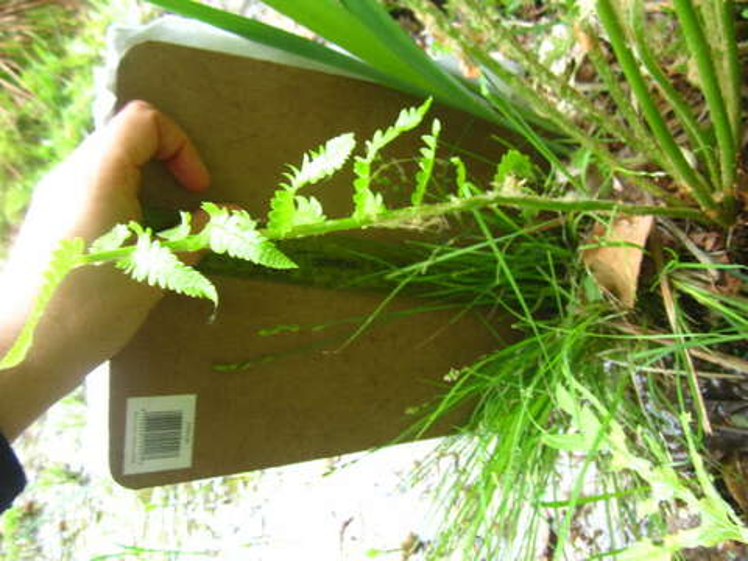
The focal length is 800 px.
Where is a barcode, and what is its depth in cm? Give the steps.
Pixel: (159, 433)
Opposite edges: (133, 474), (179, 396)
Span in pixels = √((179 − 133)² + (474 − 396)²) = 91 px
Real span ≈ 5.2 cm
Distance = focal length × real span / span in pixels = 800 × 5.2 / 91 = 45.7 cm
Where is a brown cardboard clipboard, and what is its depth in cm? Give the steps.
Pixel: (271, 314)
Opposite edges: (265, 61), (290, 460)
Span in pixels = √((290 − 265)² + (460 − 61)²) = 400 px
Real span ≈ 24.1 cm
Distance = focal length × real span / span in pixels = 800 × 24.1 / 400 = 48.2 cm
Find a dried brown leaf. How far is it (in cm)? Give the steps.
Pixel: (619, 256)
Opposite edges: (613, 295), (627, 217)
Span in pixels = √((627 − 613)² + (295 − 217)²) = 79 px
Real span ≈ 4.5 cm
Distance = focal length × real span / span in pixels = 800 × 4.5 / 79 = 45.6 cm
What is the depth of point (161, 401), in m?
0.459
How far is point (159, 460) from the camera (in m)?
0.466
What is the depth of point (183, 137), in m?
0.434
